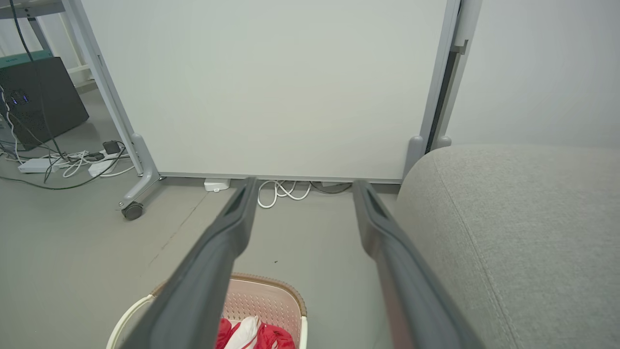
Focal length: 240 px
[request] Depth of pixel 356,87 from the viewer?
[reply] Its depth is about 0.658 m.
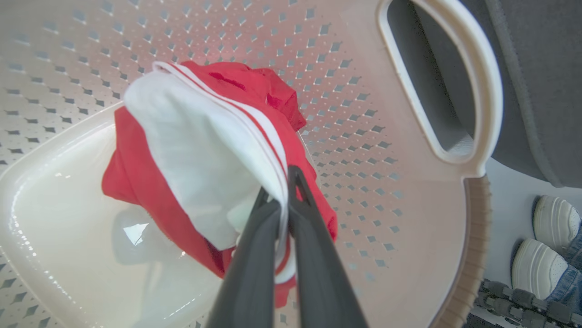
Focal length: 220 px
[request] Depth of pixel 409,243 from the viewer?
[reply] Its depth is about 0.143 m.
